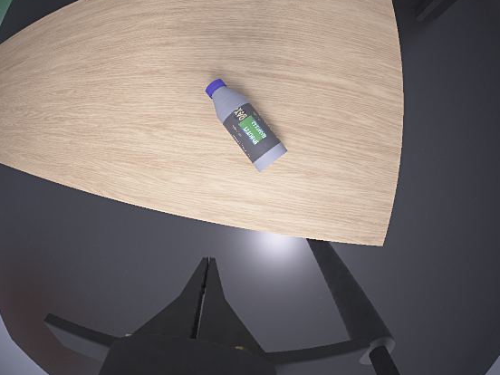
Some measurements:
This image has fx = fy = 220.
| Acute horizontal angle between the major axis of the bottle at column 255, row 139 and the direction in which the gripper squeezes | 53 degrees |
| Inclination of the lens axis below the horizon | 82 degrees |
